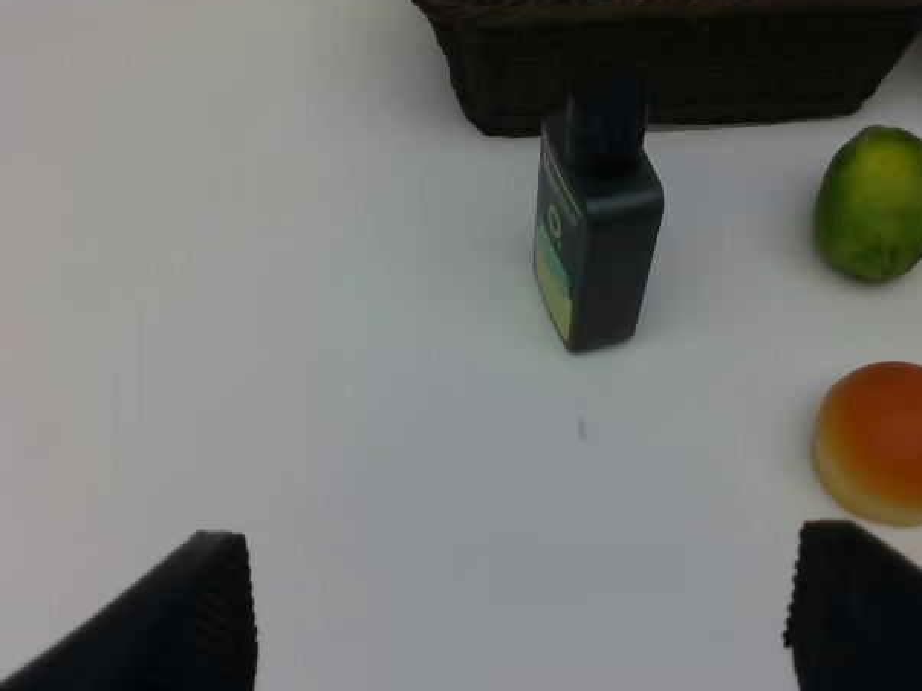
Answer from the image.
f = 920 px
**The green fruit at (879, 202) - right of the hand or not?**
yes

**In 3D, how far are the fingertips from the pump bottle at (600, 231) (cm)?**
~24.5 centimetres

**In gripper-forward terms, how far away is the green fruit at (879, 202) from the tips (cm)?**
~31.2 centimetres

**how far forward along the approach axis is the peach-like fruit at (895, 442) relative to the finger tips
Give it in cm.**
~20.5 centimetres

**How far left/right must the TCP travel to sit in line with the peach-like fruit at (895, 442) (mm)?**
148 millimetres right

